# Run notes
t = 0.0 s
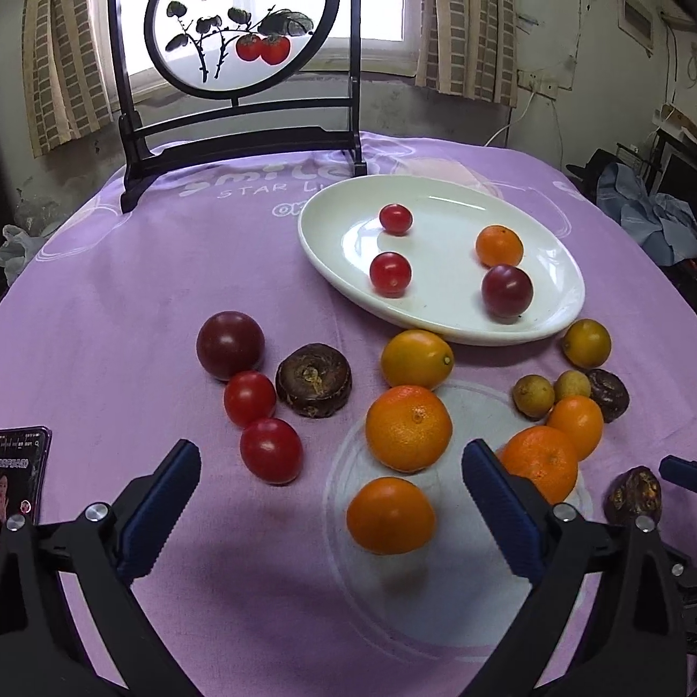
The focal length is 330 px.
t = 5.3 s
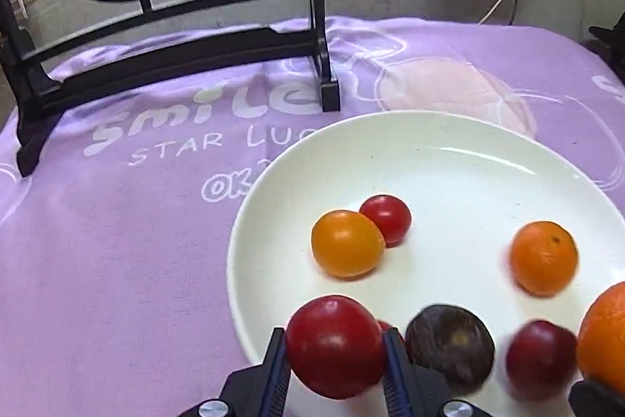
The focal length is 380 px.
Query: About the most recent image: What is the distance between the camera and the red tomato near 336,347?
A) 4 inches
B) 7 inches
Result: A)
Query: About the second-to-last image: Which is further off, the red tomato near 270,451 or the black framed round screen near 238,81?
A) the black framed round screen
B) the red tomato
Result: A)
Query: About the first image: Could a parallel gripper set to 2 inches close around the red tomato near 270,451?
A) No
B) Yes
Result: B)
